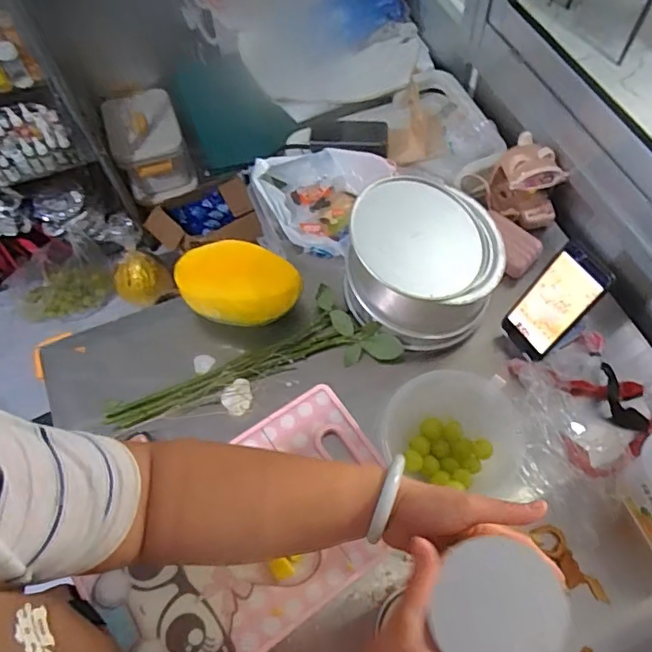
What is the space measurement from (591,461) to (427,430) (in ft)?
0.693

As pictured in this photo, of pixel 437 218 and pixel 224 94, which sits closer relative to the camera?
pixel 437 218

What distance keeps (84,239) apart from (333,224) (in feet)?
3.445

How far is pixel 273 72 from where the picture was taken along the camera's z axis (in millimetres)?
1358

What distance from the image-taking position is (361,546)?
608 millimetres

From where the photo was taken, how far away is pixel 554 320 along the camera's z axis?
25.98 inches

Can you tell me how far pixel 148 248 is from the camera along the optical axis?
5.545 feet

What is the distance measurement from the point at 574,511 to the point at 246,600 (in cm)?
39.1

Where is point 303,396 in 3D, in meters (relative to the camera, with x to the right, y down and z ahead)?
(-0.027, 0.093, 0.699)

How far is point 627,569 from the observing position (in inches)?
24.18

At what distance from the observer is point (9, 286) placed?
5.522 ft

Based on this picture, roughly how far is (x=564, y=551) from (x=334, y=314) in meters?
0.419

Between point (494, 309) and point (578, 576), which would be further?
point (494, 309)

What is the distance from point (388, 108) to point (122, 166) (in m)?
0.920

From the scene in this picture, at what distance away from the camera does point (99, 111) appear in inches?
62.24

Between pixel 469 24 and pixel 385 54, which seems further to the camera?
pixel 385 54

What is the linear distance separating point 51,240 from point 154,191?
1.021 ft

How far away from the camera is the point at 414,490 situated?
42.8 centimetres

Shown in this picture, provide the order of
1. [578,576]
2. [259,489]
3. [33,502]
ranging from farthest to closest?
[578,576]
[259,489]
[33,502]

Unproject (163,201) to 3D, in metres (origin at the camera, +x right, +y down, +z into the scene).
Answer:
(-0.477, -0.371, 1.685)

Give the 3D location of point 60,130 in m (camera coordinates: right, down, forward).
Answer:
(-0.629, -0.467, 1.385)

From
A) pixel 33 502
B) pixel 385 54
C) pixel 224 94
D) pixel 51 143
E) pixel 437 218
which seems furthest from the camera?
pixel 224 94

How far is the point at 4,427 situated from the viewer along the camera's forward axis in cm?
34.3
